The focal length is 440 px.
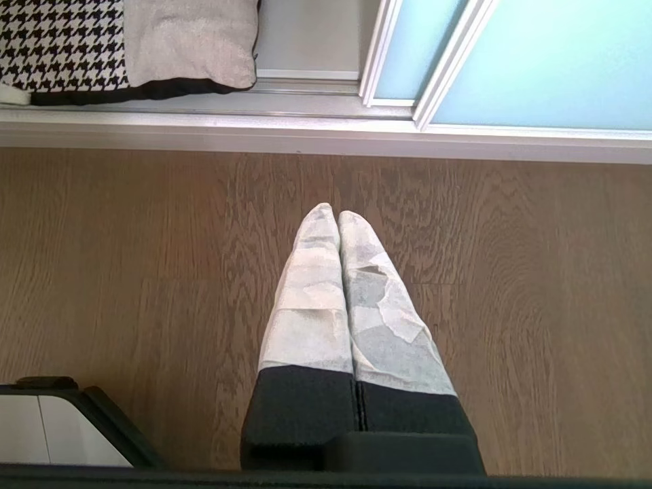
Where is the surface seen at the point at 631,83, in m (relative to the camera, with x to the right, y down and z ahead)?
(0.390, -0.206, 0.587)

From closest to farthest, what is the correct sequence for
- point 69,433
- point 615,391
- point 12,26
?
point 69,433, point 12,26, point 615,391

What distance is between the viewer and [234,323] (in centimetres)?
67.0

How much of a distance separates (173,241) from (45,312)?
0.736 feet

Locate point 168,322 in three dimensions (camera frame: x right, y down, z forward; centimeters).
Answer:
(-24.3, 12.1, 66.1)

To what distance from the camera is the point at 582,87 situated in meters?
0.594

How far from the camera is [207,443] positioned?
2.048ft

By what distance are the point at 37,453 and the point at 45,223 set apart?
42.5cm

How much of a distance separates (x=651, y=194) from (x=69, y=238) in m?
0.966

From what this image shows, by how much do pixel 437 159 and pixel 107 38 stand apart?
0.530 meters

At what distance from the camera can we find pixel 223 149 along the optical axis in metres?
0.731

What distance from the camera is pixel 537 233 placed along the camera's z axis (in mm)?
737

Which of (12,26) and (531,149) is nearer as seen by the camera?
(12,26)

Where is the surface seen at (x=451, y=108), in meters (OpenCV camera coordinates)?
(0.179, -0.194, 0.639)

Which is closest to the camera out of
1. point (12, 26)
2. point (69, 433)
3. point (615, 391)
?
point (69, 433)

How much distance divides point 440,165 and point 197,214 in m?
0.413

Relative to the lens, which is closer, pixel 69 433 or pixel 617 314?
pixel 69 433

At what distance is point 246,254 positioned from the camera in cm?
69.7

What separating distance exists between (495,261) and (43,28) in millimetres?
737

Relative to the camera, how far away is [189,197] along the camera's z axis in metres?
0.713

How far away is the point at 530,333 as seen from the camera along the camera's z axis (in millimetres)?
700

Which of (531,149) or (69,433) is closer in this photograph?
(69,433)

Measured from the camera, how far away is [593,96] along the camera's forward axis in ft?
2.006
